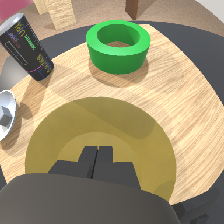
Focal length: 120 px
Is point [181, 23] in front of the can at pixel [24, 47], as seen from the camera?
Nope

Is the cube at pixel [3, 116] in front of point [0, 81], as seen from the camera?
Yep

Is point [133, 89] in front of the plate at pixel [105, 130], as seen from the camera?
Nope

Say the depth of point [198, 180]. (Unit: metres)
0.141 metres

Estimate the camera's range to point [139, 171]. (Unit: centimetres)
14.7 centimetres

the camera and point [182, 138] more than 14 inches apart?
Nope

